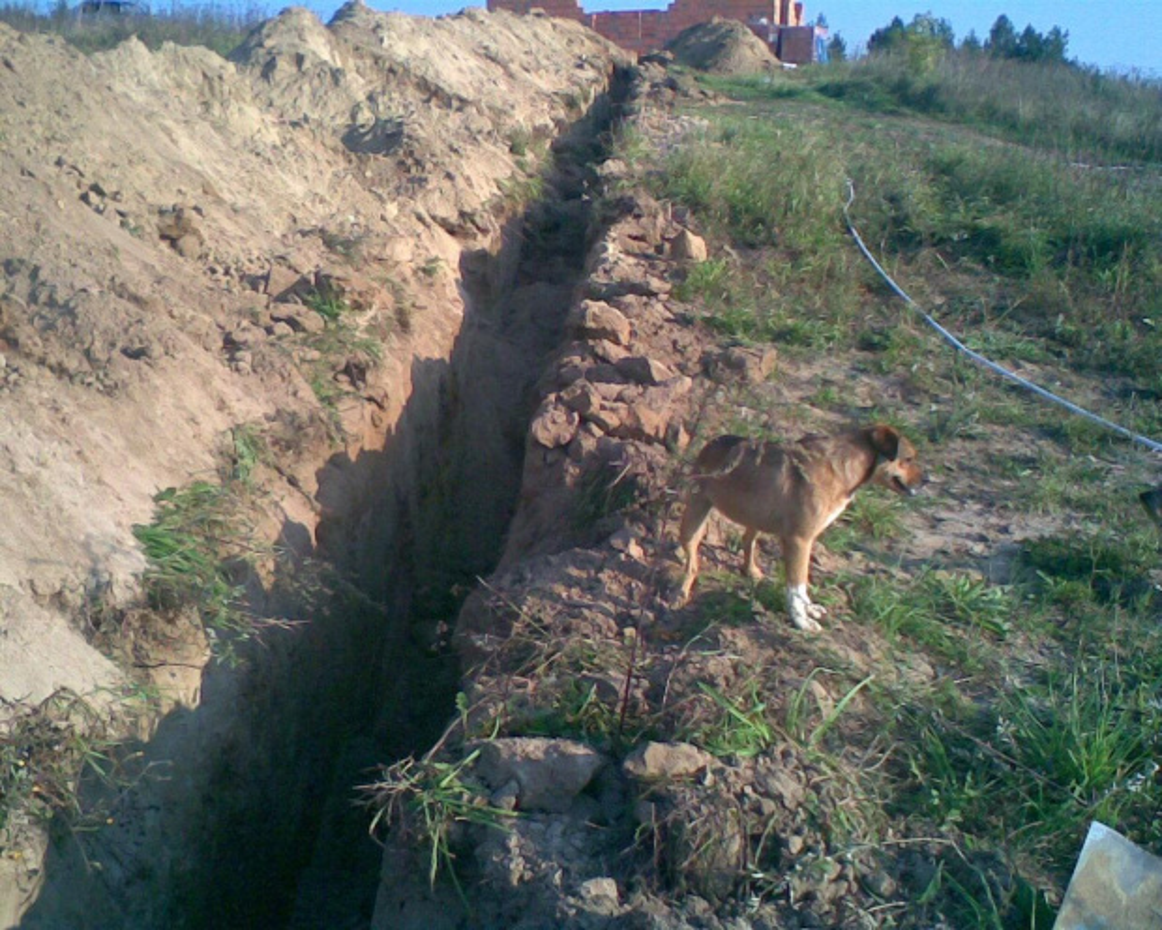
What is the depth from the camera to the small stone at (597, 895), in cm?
329.7
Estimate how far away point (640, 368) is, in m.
6.539
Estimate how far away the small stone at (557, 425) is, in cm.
605.9
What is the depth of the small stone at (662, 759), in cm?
358.8
